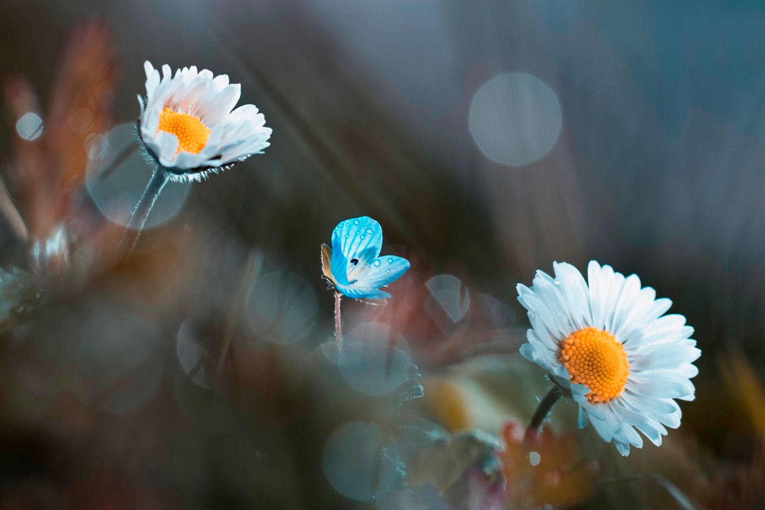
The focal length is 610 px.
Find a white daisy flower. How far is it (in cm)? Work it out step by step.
Location: (611, 351)
Endpoints: (542, 271), (678, 426)
Span in pixels = sqrt((678 - 542)^2 + (426 - 271)^2) = 206 px
Actual span: about 2.4 cm
Depth = focal length * actual span / span in pixels = 610 * 2.4 / 206 = 7.1 cm
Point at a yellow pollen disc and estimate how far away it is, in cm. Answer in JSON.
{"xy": [595, 362], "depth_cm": 7.0}
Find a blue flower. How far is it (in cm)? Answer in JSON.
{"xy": [360, 260], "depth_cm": 6.4}
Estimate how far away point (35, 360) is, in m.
0.04
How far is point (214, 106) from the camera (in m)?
0.06
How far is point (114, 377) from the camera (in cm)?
4.0
